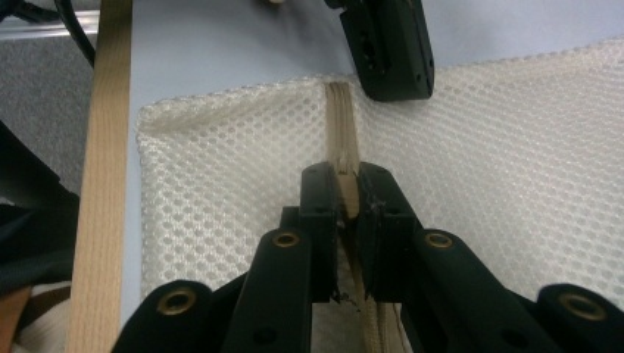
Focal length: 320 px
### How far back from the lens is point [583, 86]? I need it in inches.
5.7 inches

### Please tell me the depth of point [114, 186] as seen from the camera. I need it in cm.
13.7 centimetres

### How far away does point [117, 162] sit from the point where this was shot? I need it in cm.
14.2 centimetres

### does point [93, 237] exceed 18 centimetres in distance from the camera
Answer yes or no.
no

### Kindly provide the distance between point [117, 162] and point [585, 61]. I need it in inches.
8.7 inches

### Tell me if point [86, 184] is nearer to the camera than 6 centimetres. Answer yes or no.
no

